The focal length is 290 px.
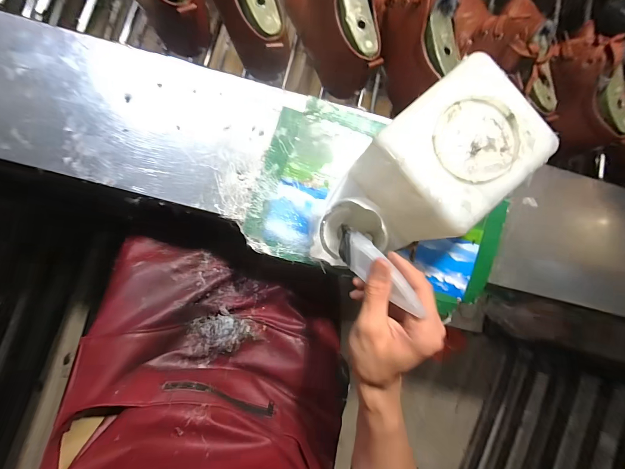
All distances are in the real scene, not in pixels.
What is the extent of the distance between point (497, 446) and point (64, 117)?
4.946ft

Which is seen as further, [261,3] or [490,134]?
[261,3]

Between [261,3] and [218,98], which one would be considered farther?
[218,98]

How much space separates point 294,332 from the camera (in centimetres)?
49.7

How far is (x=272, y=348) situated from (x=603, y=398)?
994mm

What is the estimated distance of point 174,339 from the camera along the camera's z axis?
48.1 cm

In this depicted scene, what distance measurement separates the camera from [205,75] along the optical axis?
1.433ft

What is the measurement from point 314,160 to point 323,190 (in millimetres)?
47

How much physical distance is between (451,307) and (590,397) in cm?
81.2

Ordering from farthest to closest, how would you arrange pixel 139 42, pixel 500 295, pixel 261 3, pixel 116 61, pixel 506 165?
pixel 500 295 > pixel 139 42 > pixel 116 61 > pixel 261 3 > pixel 506 165

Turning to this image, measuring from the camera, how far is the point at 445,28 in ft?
1.305

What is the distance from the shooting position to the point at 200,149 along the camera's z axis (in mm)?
430

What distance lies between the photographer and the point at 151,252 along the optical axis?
0.496 m

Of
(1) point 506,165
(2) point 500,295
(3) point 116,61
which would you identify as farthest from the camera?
(2) point 500,295

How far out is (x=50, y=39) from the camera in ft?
1.372

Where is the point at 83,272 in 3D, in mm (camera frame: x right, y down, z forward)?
(-761, 126, 973)

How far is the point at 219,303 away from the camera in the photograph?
0.511 metres

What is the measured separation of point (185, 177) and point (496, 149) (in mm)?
388

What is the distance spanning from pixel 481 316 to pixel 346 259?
872mm

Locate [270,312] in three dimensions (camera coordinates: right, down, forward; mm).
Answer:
(-74, 138, 518)

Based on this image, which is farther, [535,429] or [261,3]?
[535,429]

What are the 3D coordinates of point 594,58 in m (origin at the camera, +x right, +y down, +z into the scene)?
(0.385, -0.241, 0.400)

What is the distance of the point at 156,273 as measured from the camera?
473mm
